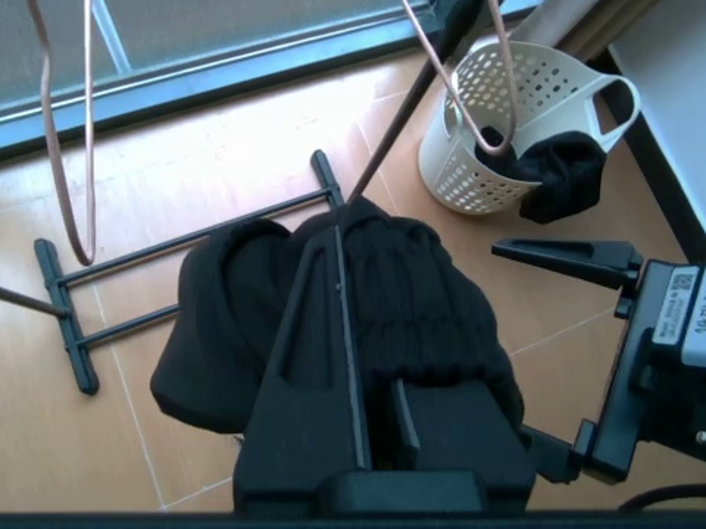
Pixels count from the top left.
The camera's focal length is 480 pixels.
Need the closer of point [15, 428] and point [121, 180] to the camera.
(A) point [121, 180] (B) point [15, 428]
=> (B) point [15, 428]
From the camera, how far is point [681, 153]?
(A) 1.46 metres (B) 0.93 metres
=> (A) 1.46 metres
What's the depth of point [441, 219] in this frame?
(A) 1.40 metres (B) 0.91 metres
=> (A) 1.40 metres
Based on this photo, what's the distance between point [121, 180] and point [15, 428]?
(A) 1.00 metres (B) 0.42 metres (C) 0.65 metres
=> (C) 0.65 metres
In this picture, how far from the camera is point [203, 172]?
(A) 1.27 metres (B) 2.18 metres
=> (A) 1.27 metres
From the camera, how far is point [158, 121]?
(A) 1.27 metres (B) 2.22 metres
=> (A) 1.27 metres
depth from camera for point [216, 74]
(A) 0.42 metres (B) 0.89 metres (C) 1.28 metres (D) 0.61 metres
=> (C) 1.28 metres
